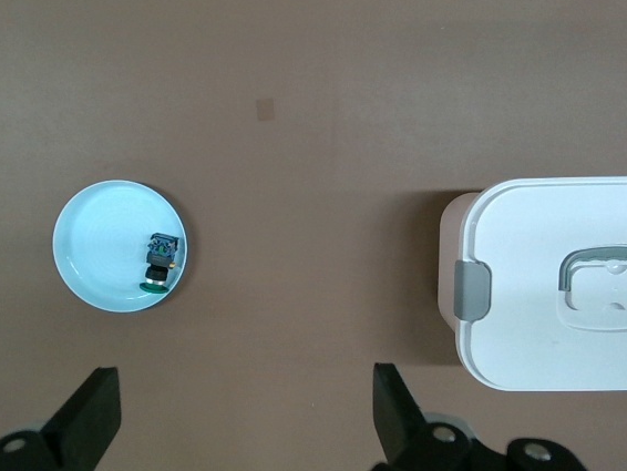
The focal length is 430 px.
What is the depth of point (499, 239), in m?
0.458
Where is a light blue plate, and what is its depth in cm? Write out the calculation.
Position in the image: (103, 229)
Endpoints: (53, 246), (186, 246)
Apparent span = 186 − 53 = 133 px
Physical span ≈ 18.5 cm
Depth = focal length × physical span ÷ apparent span = 430 × 18.5 ÷ 133 = 59.8 cm
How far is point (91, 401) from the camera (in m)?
0.127
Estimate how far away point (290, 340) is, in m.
0.626
